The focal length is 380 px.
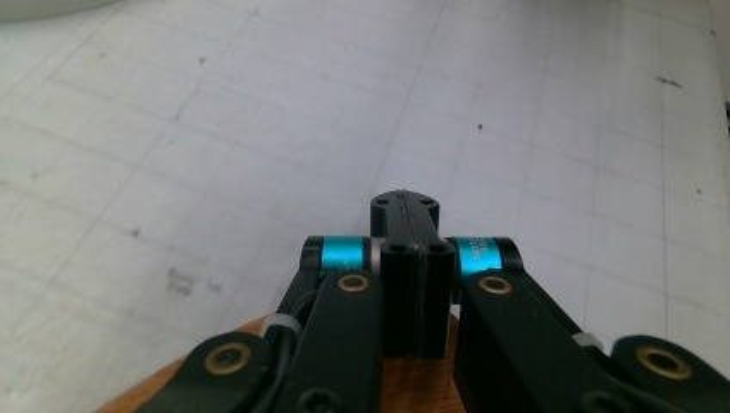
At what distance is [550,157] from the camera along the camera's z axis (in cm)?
13.2

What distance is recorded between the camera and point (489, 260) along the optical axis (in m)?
0.075

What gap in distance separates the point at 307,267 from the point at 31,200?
3.70 inches

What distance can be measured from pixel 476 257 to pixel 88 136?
0.125 metres

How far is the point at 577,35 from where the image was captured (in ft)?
0.530

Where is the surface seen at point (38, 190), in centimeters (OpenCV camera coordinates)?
(-9.8, -0.5, 11.1)

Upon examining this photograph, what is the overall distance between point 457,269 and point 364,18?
0.402 ft

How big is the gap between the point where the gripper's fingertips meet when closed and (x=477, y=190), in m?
0.032

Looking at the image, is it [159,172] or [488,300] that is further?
[159,172]

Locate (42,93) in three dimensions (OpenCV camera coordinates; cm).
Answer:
(-10.9, -3.8, 12.5)

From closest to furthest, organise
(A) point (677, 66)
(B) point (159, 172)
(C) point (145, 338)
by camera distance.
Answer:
(C) point (145, 338)
(B) point (159, 172)
(A) point (677, 66)

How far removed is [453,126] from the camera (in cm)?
13.4

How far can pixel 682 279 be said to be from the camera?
11.6 cm

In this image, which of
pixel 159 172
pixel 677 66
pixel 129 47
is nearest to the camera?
pixel 159 172

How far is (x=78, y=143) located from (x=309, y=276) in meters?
0.098

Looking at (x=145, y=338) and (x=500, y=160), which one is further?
(x=500, y=160)

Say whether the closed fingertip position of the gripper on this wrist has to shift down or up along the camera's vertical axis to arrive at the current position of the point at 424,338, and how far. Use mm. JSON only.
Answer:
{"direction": "down", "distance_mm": 19}

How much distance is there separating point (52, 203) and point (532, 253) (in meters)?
0.145

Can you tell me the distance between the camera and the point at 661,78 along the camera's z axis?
0.154 meters

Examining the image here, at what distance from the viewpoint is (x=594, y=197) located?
12.6 centimetres

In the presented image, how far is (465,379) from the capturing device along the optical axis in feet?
0.222

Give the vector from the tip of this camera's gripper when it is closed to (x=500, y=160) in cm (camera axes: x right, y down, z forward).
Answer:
(3.7, -2.3, 1.6)

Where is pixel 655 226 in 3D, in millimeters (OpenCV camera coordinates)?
(96, 7, 123)

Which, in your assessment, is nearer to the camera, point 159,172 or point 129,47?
point 159,172

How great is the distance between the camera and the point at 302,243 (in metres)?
0.110

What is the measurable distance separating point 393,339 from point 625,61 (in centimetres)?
16.0

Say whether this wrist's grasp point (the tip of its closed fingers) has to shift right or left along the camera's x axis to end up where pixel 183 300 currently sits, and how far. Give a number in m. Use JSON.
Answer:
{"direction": "left", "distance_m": 0.059}
